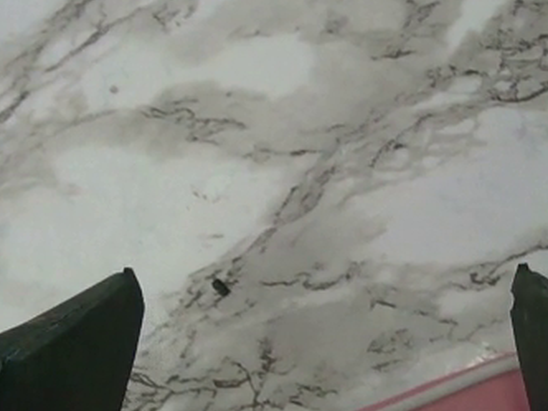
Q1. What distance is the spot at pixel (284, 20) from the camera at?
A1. About 26.3 cm

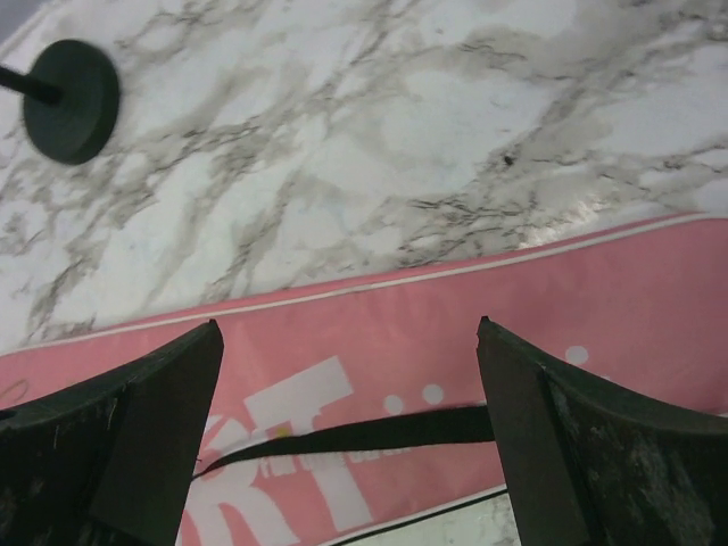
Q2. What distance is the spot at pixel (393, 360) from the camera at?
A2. About 25.7 cm

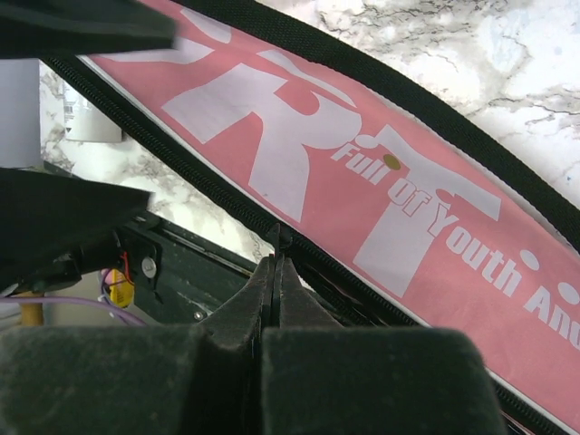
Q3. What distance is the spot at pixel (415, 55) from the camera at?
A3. About 26.8 cm

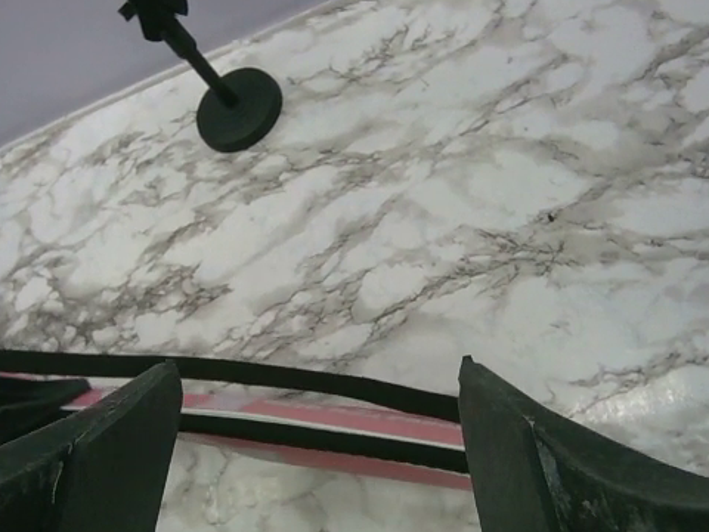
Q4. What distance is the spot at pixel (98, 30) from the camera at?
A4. About 71.8 cm

